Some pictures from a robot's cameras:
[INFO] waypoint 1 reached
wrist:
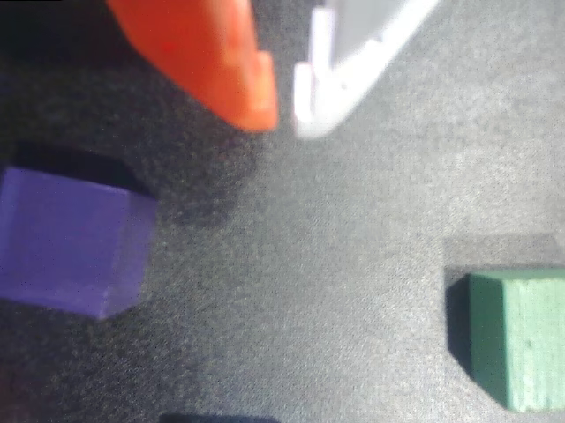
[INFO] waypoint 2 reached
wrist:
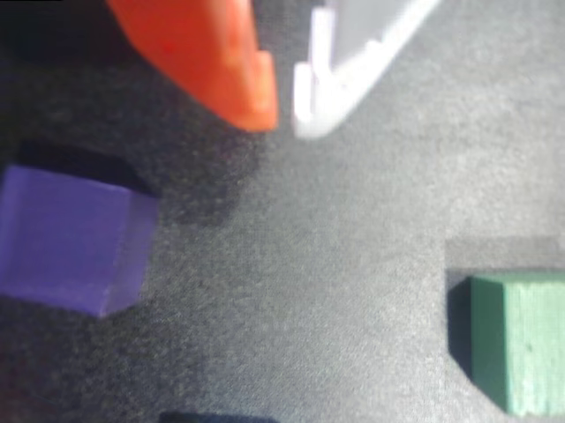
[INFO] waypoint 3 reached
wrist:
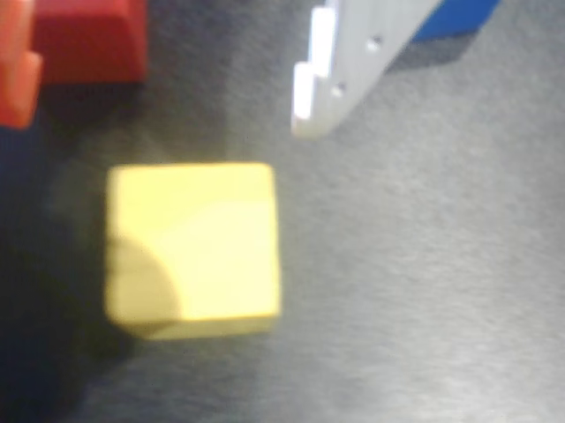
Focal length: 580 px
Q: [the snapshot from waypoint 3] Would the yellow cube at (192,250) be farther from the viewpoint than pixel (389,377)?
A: no
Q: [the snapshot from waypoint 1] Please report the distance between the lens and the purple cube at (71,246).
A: 12.4 cm, roughly.
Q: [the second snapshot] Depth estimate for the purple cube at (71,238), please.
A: 12.4 cm or so.
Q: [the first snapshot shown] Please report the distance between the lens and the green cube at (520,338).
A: Estimated at 13.6 cm.
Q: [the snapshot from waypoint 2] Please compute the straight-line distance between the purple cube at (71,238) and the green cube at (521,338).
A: I'd say 10.6 cm.
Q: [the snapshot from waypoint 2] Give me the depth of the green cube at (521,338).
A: It's roughly 13.5 cm from the lens.
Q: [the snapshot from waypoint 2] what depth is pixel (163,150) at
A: 15.2 cm.
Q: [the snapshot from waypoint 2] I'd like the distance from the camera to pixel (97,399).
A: Approximately 14.7 cm.
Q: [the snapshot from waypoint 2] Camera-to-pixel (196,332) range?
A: About 15.0 cm from the camera.
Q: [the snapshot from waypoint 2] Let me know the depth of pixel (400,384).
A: Looks like 15.2 cm.
